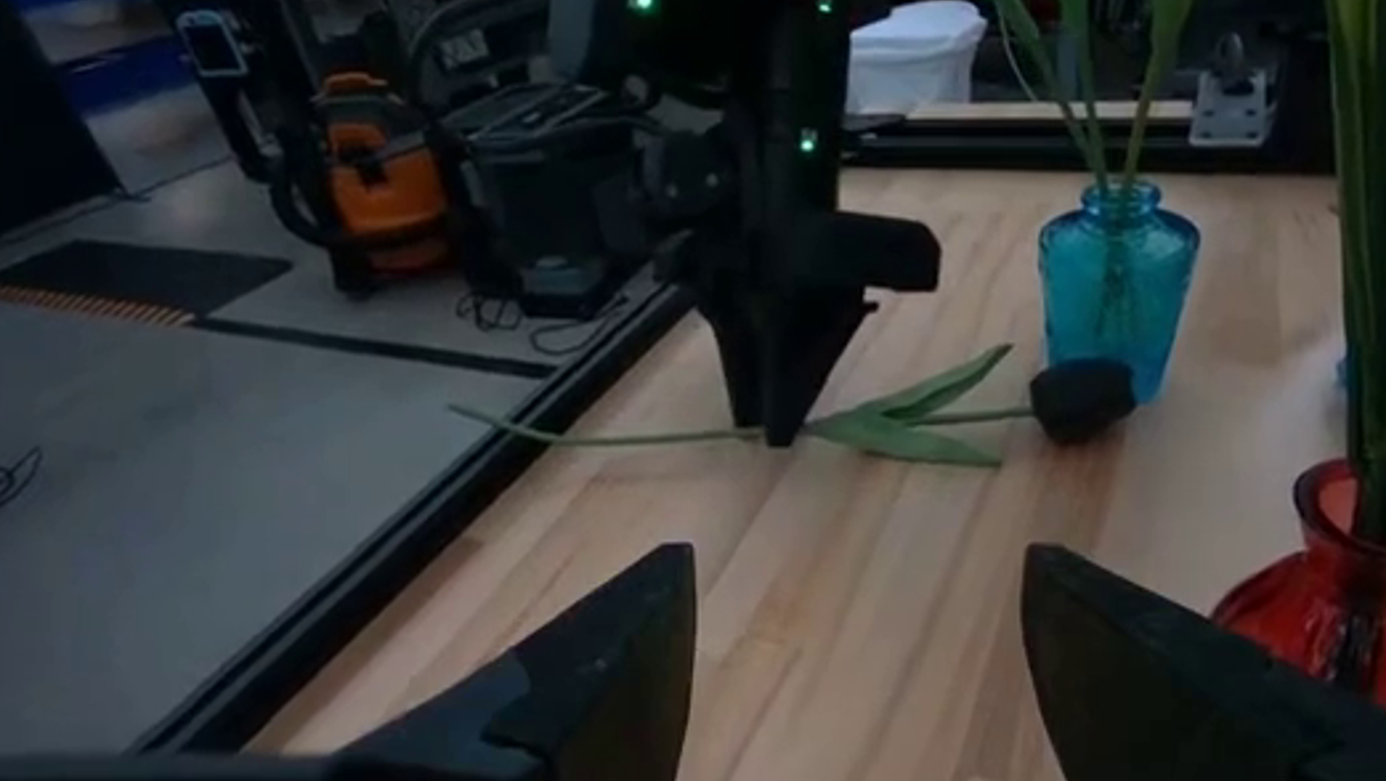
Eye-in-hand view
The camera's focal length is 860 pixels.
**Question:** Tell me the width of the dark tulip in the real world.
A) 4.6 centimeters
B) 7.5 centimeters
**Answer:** A

